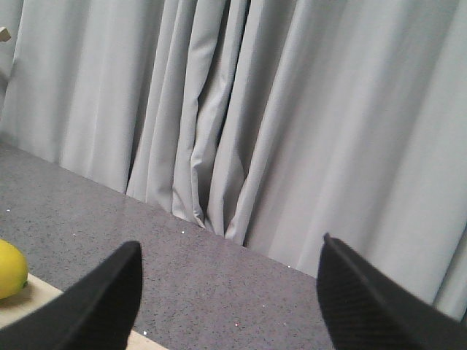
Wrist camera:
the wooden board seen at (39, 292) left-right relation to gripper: left
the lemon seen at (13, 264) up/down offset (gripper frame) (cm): 16.5 down
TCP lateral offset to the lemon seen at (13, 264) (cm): 23.9 to the left
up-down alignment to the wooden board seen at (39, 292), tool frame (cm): 22.1 down
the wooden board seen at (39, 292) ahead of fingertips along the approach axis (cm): 25.6
